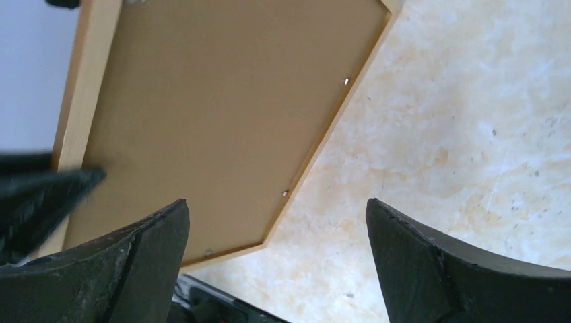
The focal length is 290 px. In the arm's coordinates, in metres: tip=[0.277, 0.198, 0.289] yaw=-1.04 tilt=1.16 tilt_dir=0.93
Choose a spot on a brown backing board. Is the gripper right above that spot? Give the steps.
Brown backing board: pixel (223, 93)
Going straight down, the gripper lands at: (427, 204)
Gap right in the image ~ -0.115 m
Gap up in the image ~ 0.102 m
Image right, in the arm's axes = (cos(yaw), sin(yaw)) = (cos(-1.04), sin(-1.04)) = (0.506, -0.862)
Image up, in the arm's axes = (-sin(yaw), cos(yaw)) = (0.862, 0.506)
Move = gap right * image right + gap up * image up = -0.115 * (0.506, -0.862) + 0.102 * (0.862, 0.506) = (0.030, 0.151) m
New position = tip + move = (0.277, 0.198) + (0.030, 0.151) = (0.307, 0.349) m
Distance to move = sqrt(0.030**2 + 0.151**2) = 0.154 m
Lined up (within 0.02 m)? 0.154 >= 0.02, so no
